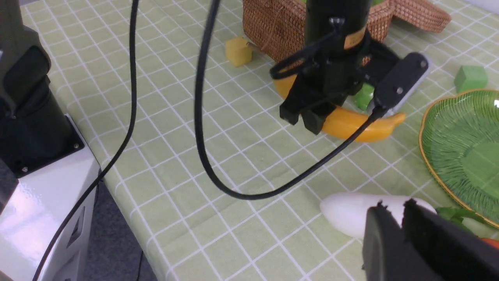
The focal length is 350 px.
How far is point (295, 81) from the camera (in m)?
0.397
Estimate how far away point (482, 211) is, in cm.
44.9
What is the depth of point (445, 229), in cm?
9.2
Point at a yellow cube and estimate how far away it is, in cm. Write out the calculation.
Position in the image: (238, 53)
Opposite edges: (232, 38), (243, 64)
Span in pixels = sqrt((243 - 232)**2 + (64 - 38)**2) = 28 px
Actual span ~ 4.9 cm
Distance from the camera = focal length * actual span / span in pixels = 350 * 4.9 / 28 = 61.3 cm
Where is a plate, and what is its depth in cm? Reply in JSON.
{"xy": [460, 124], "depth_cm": 53.9}
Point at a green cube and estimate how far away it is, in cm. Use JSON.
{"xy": [470, 80], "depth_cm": 57.1}
